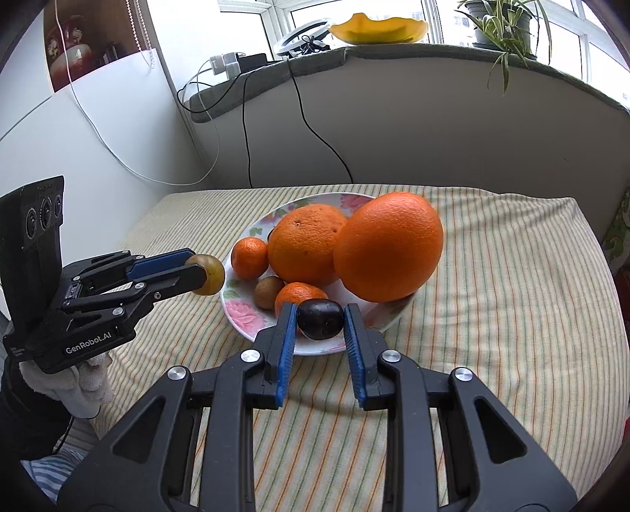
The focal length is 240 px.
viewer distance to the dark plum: 11.2cm
